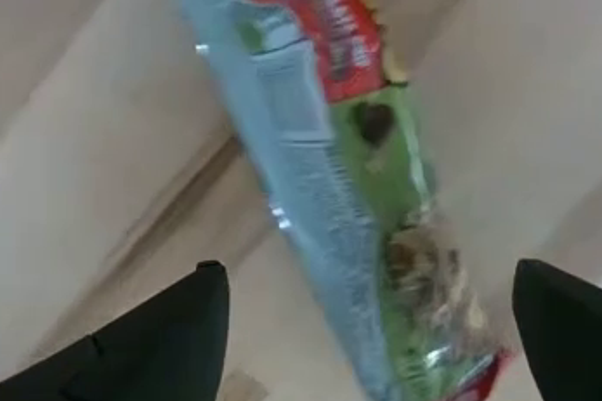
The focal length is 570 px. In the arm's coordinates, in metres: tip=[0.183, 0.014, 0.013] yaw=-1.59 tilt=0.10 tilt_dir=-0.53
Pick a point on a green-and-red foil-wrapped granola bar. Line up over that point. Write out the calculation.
Green-and-red foil-wrapped granola bar: at (333, 162)
Where the gripper would land: (381, 280)
Offset right in the image ≈ -0.010 m
Offset up in the image ≈ 0.025 m
Image right, in the arm's axes = (cos(yaw), sin(yaw)) = (cos(-1.59), sin(-1.59)) = (-0.019, -1.000)
Image up, in the arm's axes = (-sin(yaw), cos(yaw)) = (1.000, -0.019)
Move = offset right * image right + offset up * image up = -0.010 * (-0.019, -1.000) + 0.025 * (1.000, -0.019) = (0.025, 0.010) m
Goal = tip + move = (0.183, 0.014) + (0.025, 0.010) = (0.208, 0.024) m
Length of the move = sqrt(0.025^2 + 0.010^2) = 0.027 m
Already lined up (within 0.02 m)? 0.027 >= 0.02, so no
